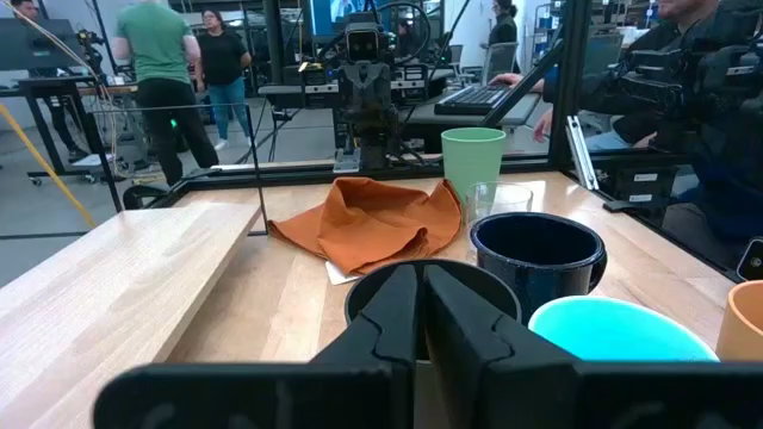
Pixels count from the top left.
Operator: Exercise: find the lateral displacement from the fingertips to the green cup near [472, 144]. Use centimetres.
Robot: 9.9 cm to the right
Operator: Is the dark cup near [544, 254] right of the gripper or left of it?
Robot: Right
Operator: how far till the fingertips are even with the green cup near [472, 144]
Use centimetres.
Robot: Approximately 39.0 cm
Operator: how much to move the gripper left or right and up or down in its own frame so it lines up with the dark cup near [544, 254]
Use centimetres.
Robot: 13.6 cm to the right, 9.7 cm down
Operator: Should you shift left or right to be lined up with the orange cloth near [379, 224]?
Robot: Left
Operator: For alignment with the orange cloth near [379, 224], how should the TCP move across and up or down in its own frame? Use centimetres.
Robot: 1.8 cm to the left, 13.7 cm down
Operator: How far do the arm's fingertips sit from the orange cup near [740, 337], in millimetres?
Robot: Approximately 191 mm
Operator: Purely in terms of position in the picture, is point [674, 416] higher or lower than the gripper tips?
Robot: Lower
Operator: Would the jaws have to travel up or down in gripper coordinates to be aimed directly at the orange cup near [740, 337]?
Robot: Down
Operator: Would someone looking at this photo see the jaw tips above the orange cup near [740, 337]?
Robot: Yes
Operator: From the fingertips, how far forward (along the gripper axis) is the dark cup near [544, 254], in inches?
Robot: Approximately 8.9 in
